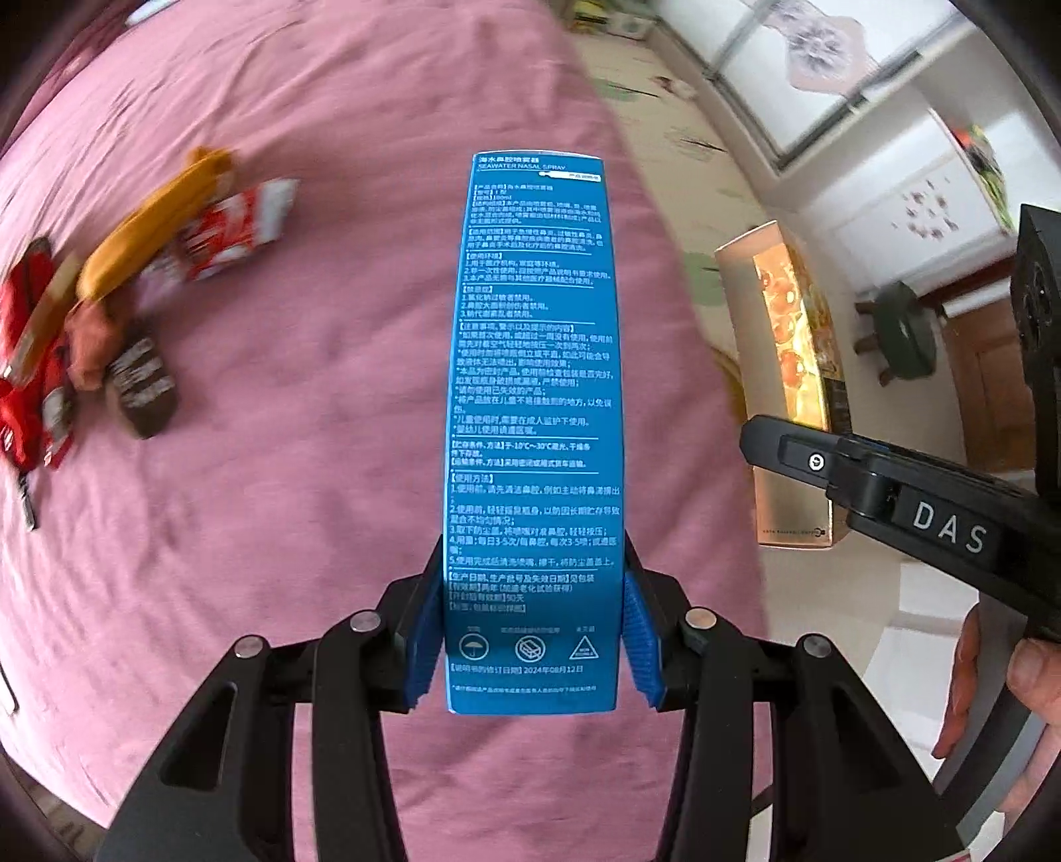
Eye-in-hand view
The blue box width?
Around 48 millimeters across.
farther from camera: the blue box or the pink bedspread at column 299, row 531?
I'd go with the pink bedspread.
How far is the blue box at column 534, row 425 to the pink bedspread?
About 147 millimeters.
